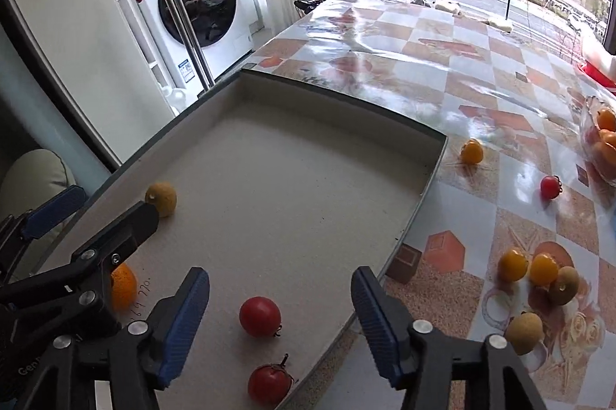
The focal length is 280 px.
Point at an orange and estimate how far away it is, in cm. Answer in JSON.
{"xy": [123, 292], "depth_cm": 16.3}
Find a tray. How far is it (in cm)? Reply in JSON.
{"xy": [299, 184], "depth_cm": 20.6}
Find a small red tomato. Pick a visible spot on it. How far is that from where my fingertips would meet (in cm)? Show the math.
Where the fingertips would meet: pixel (281, 279), depth ~ 12.9 cm
Small red tomato: pixel (259, 316), depth ~ 13.6 cm
Ahead = object depth - fingertip depth = 13.6 - 12.9 = 0.7 cm
Right of the fingertips ~ -1.1 cm
Down from the fingertips ~ 2.3 cm
Total distance = sqrt(ahead**2 + right**2 + down**2) = sqrt(0.7**2 + (-1.1)**2 + 2.3**2) = 2.6 cm
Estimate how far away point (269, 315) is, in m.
0.138
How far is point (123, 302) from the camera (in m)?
0.165
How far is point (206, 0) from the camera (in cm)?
105.1
